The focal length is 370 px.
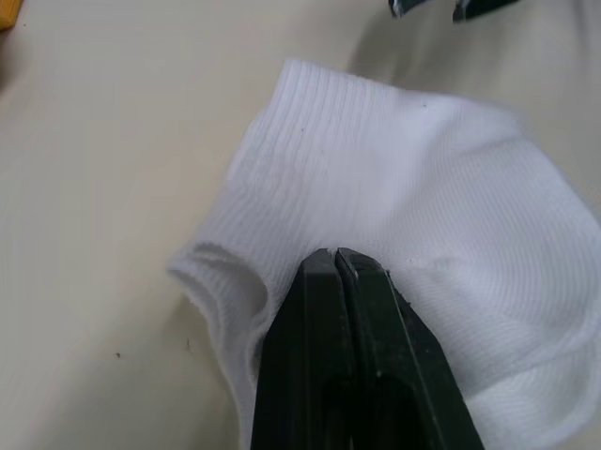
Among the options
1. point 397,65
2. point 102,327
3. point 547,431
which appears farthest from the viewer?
point 397,65

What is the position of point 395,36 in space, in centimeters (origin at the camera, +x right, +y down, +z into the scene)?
(4.4, -8.8, 17.2)

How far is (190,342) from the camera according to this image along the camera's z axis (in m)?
0.090

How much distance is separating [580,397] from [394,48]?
0.483 feet

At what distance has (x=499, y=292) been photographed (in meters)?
0.085

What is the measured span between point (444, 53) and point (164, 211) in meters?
0.140

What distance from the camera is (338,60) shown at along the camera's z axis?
0.158 m

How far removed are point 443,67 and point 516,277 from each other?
0.109 metres

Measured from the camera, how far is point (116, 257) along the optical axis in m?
0.104

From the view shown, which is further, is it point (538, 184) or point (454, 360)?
point (538, 184)

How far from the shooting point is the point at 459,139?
11.1 cm

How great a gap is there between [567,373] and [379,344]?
48 mm

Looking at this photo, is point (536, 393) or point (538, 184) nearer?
point (536, 393)

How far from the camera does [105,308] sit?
0.319 ft

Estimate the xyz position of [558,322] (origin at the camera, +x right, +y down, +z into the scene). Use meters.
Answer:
(0.056, 0.021, 0.080)

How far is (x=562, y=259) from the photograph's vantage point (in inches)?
3.47

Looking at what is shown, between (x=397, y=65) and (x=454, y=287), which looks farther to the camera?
(x=397, y=65)

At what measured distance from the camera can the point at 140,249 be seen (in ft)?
0.338

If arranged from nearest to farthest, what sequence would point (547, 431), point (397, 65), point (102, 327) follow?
point (547, 431) < point (102, 327) < point (397, 65)

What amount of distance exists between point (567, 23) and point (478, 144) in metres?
0.136

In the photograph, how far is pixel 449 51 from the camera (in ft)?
0.548

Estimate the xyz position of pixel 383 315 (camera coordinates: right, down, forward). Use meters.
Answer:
(0.014, 0.016, 0.064)

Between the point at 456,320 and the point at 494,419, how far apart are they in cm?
2.0
